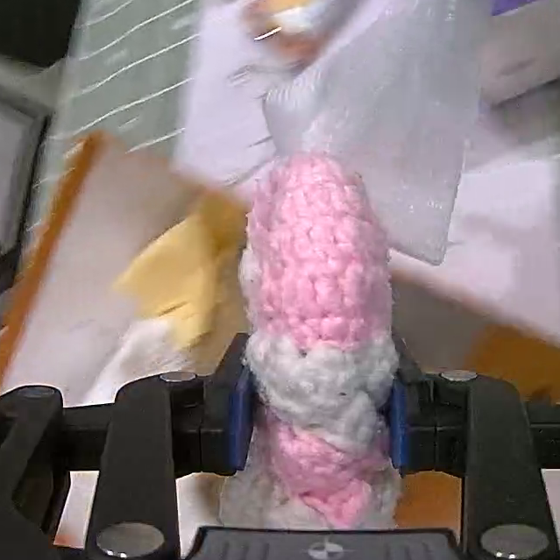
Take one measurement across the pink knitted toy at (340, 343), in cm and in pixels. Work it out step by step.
Physical span ≈ 2.6 cm
Edge pixels: (249, 339), (393, 346)
Apparent span = √((393 - 249)² + (346 - 339)²) = 144 px
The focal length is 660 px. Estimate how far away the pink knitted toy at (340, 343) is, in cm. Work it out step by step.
Depth = focal length × physical span / apparent span = 660 × 2.6 / 144 = 11.9 cm
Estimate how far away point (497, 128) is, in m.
0.31
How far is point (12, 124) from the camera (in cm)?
200.5
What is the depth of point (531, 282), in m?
0.28
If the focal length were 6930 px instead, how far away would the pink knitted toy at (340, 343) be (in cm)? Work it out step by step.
Depth = focal length × physical span / apparent span = 6930 × 2.6 / 144 = 125.1 cm
